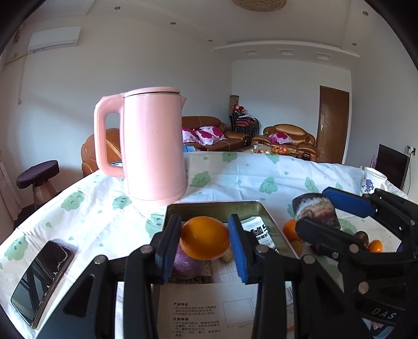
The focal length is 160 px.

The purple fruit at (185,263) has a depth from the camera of 142 millimeters.
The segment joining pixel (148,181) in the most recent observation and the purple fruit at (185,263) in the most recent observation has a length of 193 millimeters.
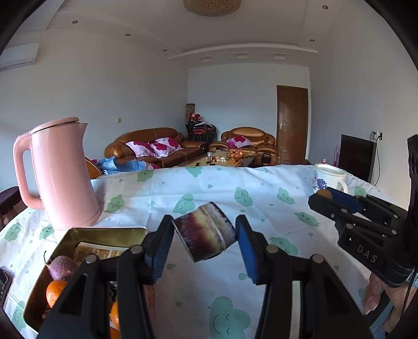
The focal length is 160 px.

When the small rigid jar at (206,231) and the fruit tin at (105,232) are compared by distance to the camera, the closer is the small rigid jar.
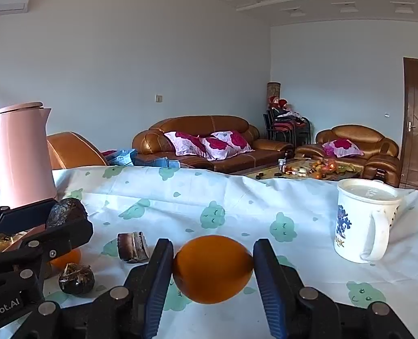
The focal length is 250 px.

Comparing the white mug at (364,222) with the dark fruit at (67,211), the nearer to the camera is the dark fruit.
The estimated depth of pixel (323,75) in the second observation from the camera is 2121 millimeters.
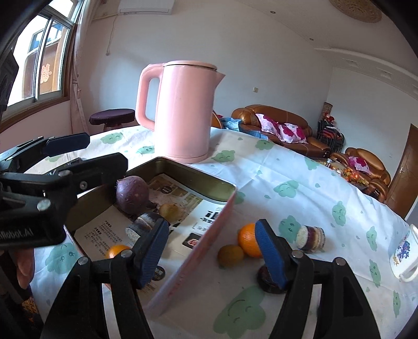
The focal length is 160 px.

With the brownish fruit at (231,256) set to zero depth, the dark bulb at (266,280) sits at -24 millimeters.
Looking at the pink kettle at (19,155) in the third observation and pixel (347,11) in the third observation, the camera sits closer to the pink kettle at (19,155) in the third observation.
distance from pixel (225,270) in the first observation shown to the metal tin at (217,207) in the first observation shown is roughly 101 millimeters
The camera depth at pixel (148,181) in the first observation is 295 millimeters.
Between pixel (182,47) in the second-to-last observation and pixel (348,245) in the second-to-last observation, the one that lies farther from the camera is pixel (182,47) in the second-to-last observation.
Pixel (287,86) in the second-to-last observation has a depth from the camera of 4367 millimeters.
